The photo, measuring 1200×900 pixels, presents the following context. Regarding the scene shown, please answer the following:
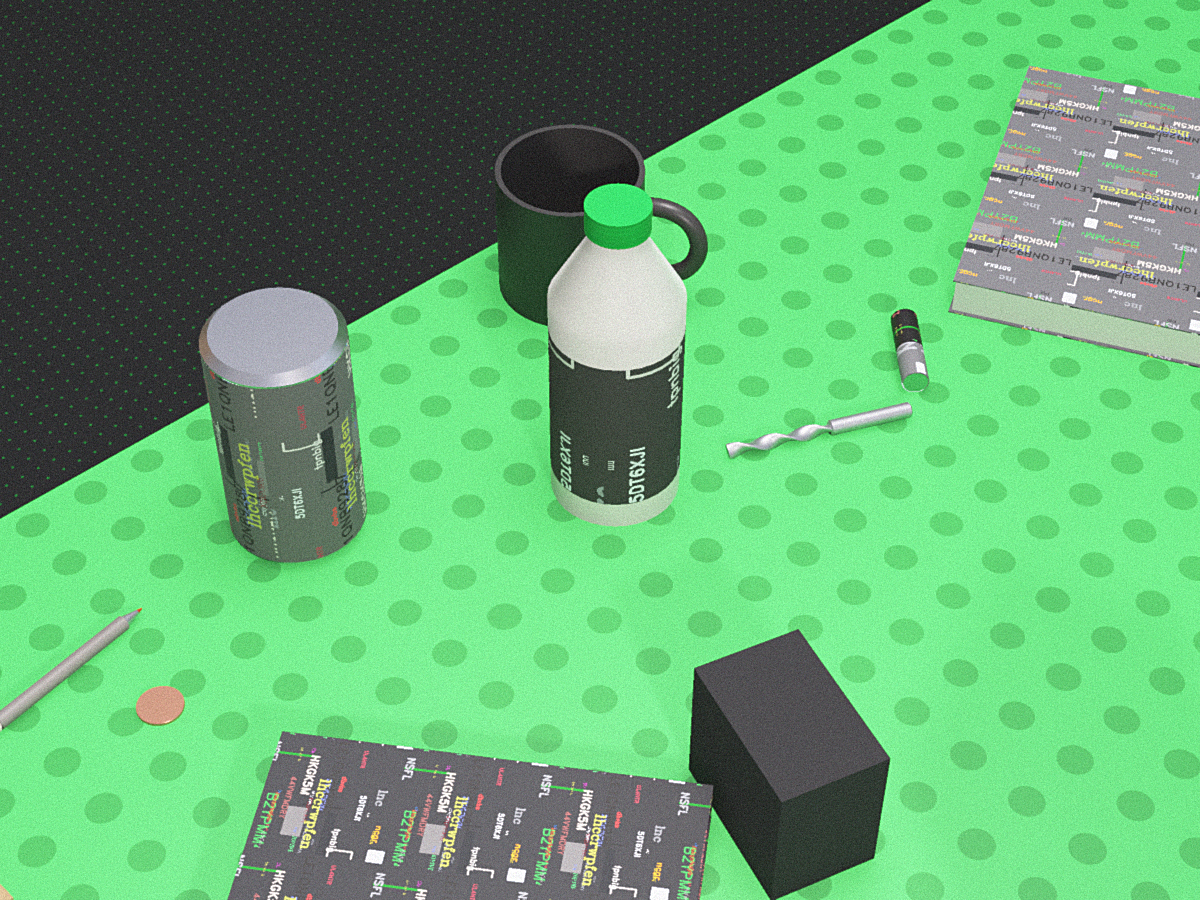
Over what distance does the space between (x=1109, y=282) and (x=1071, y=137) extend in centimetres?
12.8

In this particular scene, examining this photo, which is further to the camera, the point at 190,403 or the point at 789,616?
the point at 190,403

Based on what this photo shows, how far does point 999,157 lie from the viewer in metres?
1.195

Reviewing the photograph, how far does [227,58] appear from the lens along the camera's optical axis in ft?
8.968

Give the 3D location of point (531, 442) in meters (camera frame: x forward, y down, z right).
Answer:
(1.063, -0.004, -0.034)

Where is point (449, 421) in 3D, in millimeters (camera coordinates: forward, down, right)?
(1074, -14, -76)

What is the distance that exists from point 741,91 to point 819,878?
191.8cm

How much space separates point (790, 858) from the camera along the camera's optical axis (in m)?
0.855

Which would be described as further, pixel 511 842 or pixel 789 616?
pixel 789 616

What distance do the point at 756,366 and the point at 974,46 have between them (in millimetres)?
331

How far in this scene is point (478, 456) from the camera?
1.056 metres

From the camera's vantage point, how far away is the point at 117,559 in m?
1.006

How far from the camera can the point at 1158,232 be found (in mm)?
1148

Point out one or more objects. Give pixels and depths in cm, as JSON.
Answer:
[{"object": "can", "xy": [285, 423], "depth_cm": 93.5}, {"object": "coin", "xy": [160, 706], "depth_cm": 94.1}]

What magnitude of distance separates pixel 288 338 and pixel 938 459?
33.4 cm

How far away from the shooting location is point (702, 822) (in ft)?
2.853

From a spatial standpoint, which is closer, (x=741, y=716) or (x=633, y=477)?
(x=741, y=716)

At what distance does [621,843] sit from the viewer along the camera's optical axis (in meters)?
0.862
